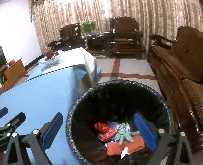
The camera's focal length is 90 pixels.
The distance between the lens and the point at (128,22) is 73 inches.
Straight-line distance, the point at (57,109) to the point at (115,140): 11 inches.
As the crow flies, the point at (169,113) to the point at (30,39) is 169 inches.
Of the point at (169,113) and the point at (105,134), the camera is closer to the point at (169,113).
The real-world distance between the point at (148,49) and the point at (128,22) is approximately 39 inches.
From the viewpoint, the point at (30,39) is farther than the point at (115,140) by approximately 82 inches.
